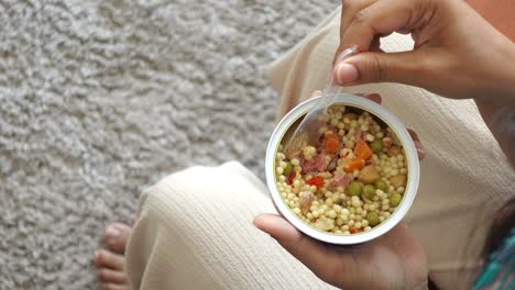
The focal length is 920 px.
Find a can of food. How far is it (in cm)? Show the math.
Location: (344, 171)
Opposite edges: (271, 193), (416, 151)
Size in the image = sqrt((416 - 271)**2 + (193 - 151)**2) = 151 px
Real size ~ 8.7 cm
Distance = focal length * real size / size in the image = 920 * 8.7 / 151 = 53.0 cm
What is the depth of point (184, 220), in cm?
60.7
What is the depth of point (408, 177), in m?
0.518
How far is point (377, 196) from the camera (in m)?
0.522
